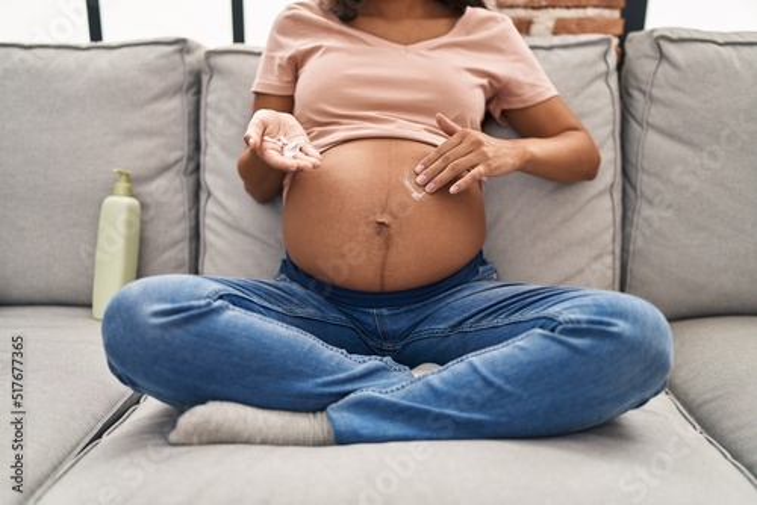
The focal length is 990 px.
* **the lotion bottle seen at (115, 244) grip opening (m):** 0.06
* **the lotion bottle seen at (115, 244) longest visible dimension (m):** 0.23
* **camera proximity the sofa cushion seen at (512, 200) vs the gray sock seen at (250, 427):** gray sock
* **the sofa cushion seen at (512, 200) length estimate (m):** 0.66
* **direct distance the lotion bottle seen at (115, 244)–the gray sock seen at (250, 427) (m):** 0.54
